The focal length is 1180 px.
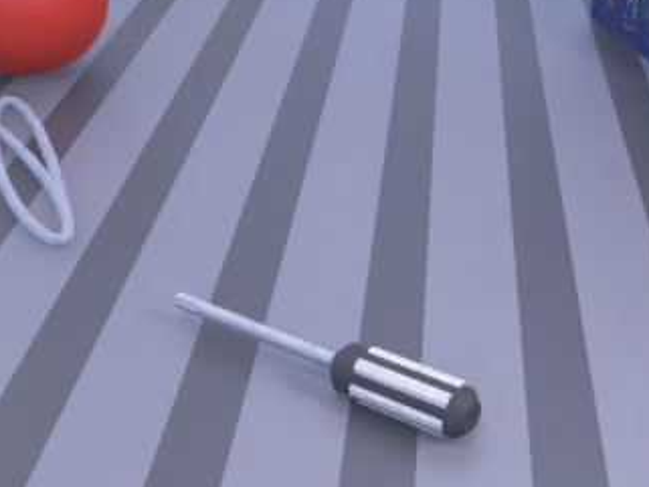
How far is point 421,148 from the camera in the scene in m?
0.50

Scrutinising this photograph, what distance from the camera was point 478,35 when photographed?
62.9cm

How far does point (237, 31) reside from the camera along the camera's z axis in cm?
64.4

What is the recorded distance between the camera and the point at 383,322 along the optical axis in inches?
14.98

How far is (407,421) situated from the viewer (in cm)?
33.1

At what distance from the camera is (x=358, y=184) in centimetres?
47.1
